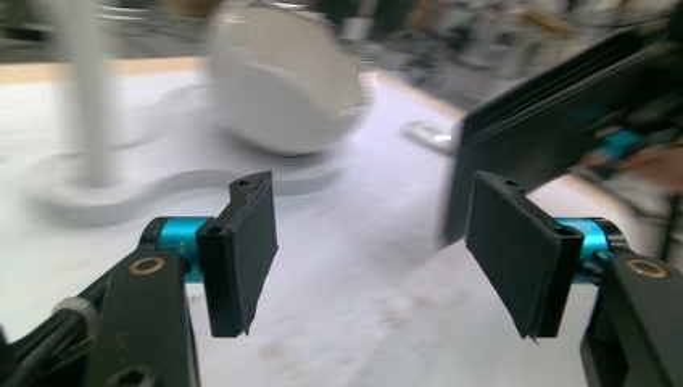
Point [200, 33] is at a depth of 91in.
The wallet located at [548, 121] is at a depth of 8in.
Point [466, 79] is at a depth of 138in.
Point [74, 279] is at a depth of 7in.
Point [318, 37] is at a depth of 12in.
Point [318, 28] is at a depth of 12in.
